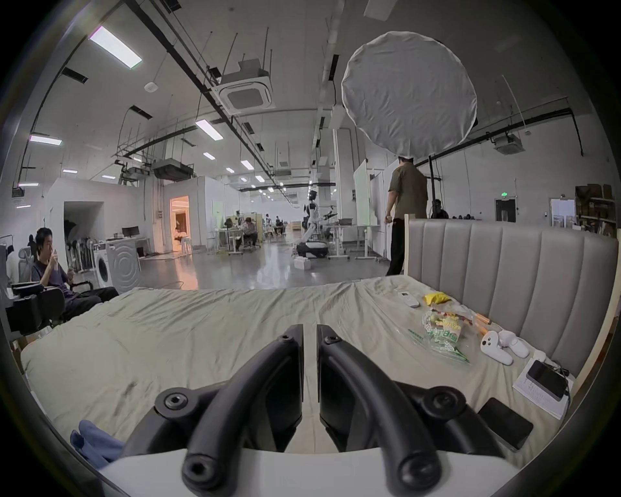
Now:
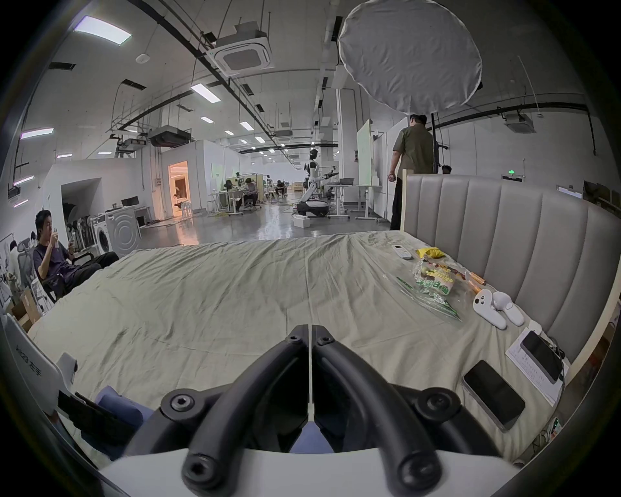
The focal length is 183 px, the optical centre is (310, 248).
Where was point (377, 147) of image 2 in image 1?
[374, 186]
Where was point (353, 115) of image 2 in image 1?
[349, 154]
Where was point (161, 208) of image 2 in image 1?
[161, 241]
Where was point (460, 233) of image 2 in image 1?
[464, 277]
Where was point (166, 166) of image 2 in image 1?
[167, 199]
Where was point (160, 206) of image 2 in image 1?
[160, 239]
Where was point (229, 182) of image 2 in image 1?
[229, 220]
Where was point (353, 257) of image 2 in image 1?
[362, 309]
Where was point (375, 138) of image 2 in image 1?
[371, 177]
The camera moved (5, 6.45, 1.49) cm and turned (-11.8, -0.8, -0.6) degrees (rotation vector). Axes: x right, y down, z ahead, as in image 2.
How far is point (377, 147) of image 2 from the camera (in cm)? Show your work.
Match in image 1: (374, 186)
Lens distortion: too large to triangulate
Estimated depth ~ 333.9 cm
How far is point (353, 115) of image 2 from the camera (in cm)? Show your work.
Match in image 1: (349, 154)
Lens distortion: too large to triangulate
Estimated depth ~ 463.4 cm
